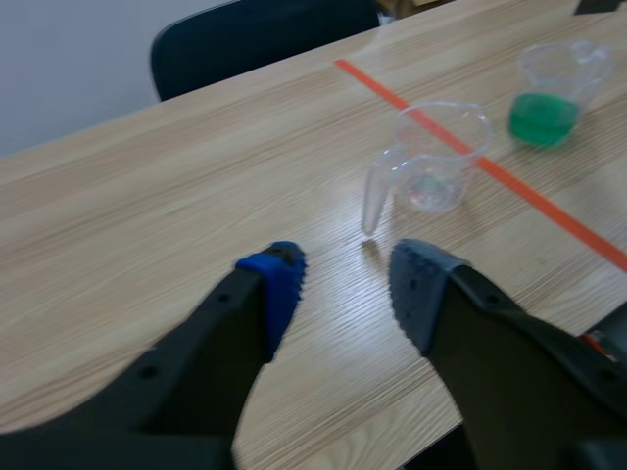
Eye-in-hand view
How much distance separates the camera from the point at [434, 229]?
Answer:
~397 millimetres.
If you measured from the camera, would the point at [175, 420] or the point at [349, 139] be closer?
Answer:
The point at [175, 420].
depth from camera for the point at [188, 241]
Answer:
~413 millimetres.
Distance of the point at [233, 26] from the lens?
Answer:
~642 millimetres.
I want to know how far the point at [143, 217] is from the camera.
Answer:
~442 millimetres.
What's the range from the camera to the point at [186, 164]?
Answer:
~498 millimetres.
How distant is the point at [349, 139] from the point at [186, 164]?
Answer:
~214 millimetres.
